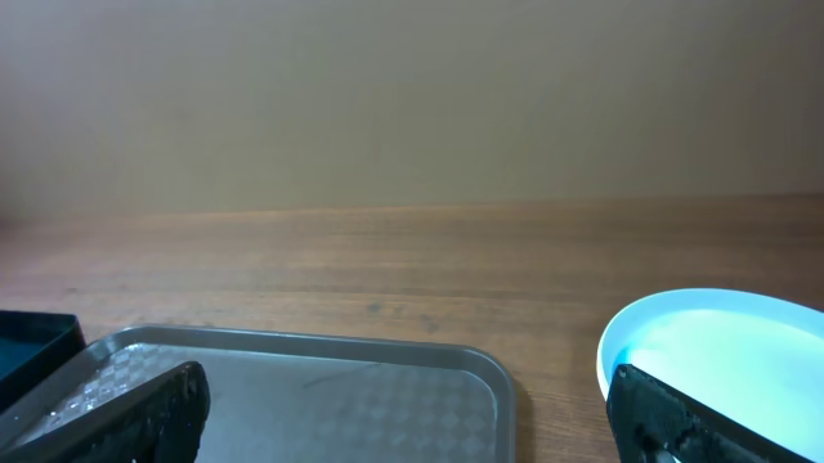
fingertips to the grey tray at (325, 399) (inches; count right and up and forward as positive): [-2.6, -7.2, 6.6]
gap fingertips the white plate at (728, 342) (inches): 13.1
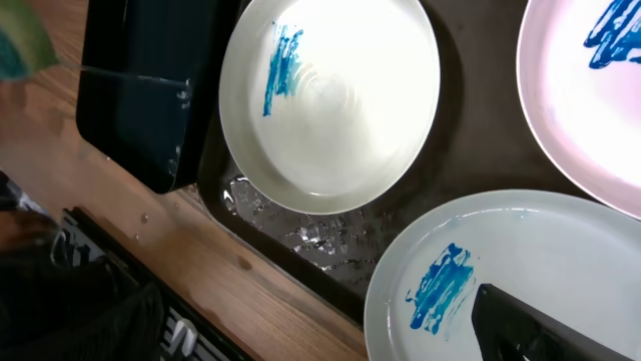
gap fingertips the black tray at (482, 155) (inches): 6.5
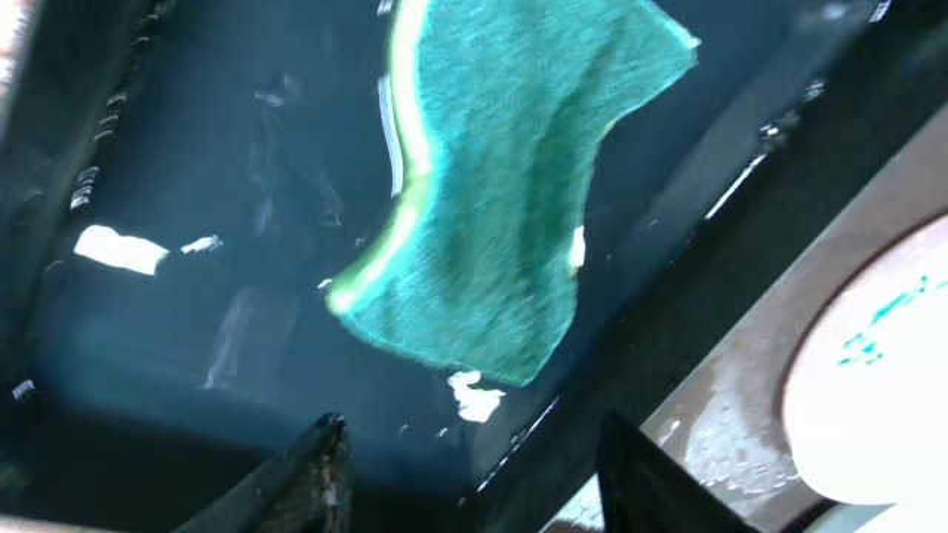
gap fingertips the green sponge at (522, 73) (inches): 3.2
